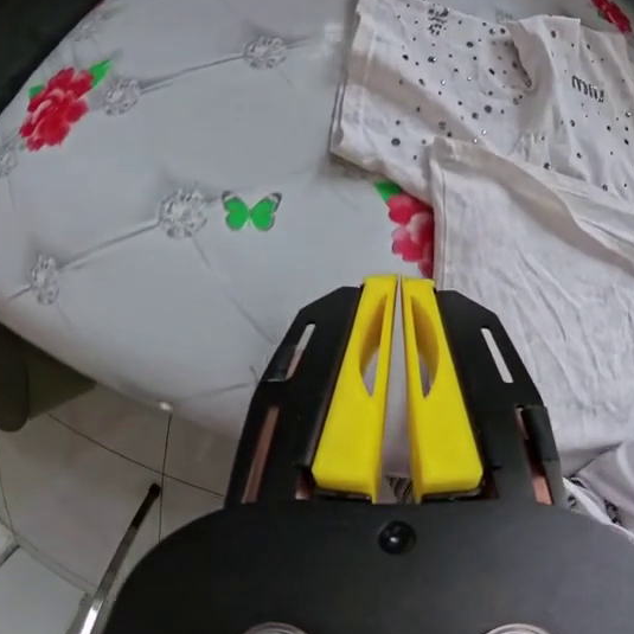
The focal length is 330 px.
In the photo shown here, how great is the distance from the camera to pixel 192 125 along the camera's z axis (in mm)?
208

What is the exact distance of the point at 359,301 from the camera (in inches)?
4.25

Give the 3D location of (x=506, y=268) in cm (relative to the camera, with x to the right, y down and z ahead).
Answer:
(13.4, -3.4, 21.0)

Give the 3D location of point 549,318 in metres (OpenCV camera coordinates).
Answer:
(0.172, 0.004, 0.209)

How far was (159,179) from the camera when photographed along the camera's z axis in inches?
8.18

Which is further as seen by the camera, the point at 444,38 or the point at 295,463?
the point at 444,38

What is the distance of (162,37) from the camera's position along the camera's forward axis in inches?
8.06

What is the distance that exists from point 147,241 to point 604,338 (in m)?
0.355

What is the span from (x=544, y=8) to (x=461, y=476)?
1.466ft

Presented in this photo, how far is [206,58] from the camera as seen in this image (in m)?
0.206

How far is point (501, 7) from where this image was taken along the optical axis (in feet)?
0.668

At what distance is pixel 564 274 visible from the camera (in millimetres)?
208

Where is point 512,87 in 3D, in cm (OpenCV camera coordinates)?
(15.6, -19.6, 20.5)

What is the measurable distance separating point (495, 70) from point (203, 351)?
31.6cm

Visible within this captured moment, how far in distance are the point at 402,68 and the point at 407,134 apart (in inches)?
2.45

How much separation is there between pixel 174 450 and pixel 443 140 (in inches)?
45.57

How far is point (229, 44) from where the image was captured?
0.206m

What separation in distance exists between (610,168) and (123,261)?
16.34 inches

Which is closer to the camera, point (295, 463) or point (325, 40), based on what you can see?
point (295, 463)

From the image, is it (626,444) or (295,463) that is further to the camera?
(626,444)

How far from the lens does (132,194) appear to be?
207 mm
